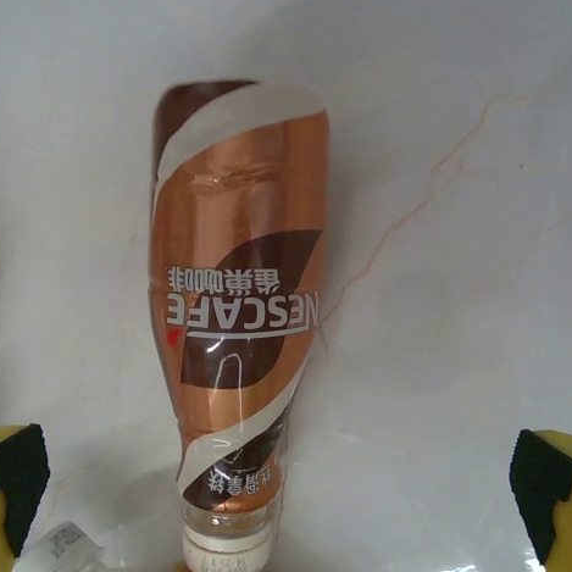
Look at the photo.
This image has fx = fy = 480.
The side offset from the fingertips to the brown Nescafe bottle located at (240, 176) works out to 1.1 cm left.
I need to move sideways to line up with the white cap located at (207, 553), and the move is 2.3 cm left.
In the pointing direction, the distance still to close between the jaws and the brown Nescafe bottle is 6.6 cm.
To line up on the white cap located at (207, 553), the camera view shows the gripper should go down.
